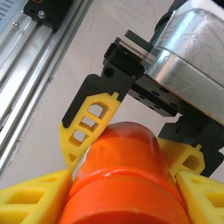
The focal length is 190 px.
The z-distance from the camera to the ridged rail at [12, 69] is thirty-three centimetres.
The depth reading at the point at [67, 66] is thirty-five centimetres.
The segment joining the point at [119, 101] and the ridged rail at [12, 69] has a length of twenty-eight centimetres.
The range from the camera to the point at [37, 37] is thirty-five centimetres.
